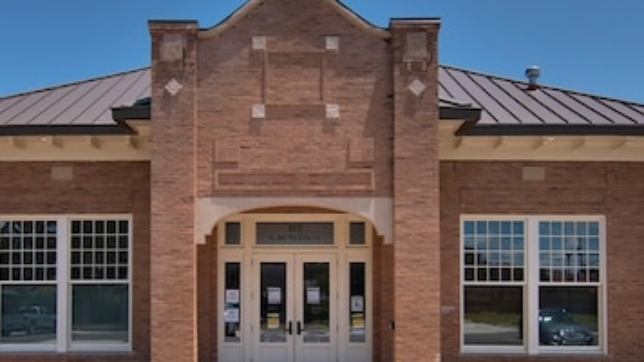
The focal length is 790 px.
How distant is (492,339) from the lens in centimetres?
1532

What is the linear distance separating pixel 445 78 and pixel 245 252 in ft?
20.8

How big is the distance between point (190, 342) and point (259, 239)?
2.82 m

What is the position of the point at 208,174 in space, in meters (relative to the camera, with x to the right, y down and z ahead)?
(-2.01, -0.11, 14.03)

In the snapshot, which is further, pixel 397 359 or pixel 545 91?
pixel 545 91

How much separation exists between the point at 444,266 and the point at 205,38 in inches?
245

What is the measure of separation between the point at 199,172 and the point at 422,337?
4.84 m

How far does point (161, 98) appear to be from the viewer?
13.9 metres

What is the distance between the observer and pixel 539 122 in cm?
1513

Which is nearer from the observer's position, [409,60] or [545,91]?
[409,60]

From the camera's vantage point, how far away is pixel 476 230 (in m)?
15.5

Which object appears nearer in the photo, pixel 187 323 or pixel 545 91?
pixel 187 323

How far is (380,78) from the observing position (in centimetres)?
1423

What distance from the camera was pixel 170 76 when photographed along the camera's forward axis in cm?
1395

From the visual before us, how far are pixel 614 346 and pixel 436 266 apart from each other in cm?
417

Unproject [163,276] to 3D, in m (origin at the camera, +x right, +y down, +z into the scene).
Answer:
(-2.74, 1.64, 13.63)

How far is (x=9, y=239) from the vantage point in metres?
15.2

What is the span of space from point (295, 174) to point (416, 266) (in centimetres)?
267

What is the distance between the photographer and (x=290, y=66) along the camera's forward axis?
14219mm

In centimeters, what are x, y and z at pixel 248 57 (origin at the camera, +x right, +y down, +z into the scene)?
(-132, -222, 1422)

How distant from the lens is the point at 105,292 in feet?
49.8
